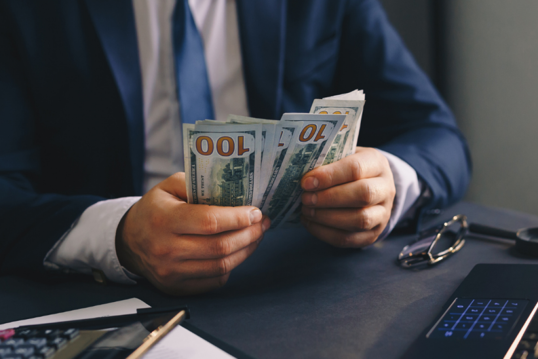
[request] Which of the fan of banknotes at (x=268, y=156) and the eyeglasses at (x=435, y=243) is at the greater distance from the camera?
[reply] the eyeglasses
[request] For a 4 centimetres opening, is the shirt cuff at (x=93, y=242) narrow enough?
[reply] nope
